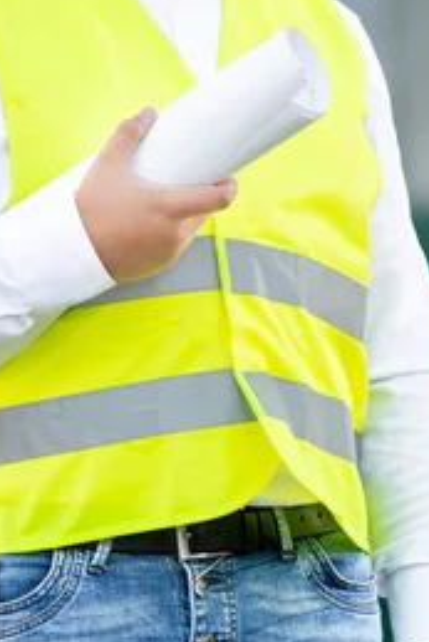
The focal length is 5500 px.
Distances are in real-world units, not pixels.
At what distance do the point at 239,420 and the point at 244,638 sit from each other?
0.62ft

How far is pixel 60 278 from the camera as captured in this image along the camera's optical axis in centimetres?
442

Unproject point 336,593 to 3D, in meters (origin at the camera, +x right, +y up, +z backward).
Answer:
(0.11, -0.24, -4.77)

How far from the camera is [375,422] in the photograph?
5.07 meters

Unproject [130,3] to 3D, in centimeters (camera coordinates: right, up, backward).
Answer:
(-7, 28, -485)

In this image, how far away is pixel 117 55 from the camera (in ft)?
15.6

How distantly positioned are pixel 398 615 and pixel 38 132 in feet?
2.11

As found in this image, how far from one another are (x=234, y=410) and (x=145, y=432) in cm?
10

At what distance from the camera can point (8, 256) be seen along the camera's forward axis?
14.5 feet

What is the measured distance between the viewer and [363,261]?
498cm

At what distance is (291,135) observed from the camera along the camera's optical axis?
448 centimetres

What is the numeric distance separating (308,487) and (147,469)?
15 cm

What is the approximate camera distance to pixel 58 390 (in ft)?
15.2

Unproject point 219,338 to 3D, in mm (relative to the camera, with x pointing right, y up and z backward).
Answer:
(4, -15, -4686)

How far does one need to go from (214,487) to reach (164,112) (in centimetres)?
34

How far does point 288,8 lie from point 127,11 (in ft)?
0.89

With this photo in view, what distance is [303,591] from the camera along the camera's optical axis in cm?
471

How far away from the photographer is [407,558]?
4.99 m
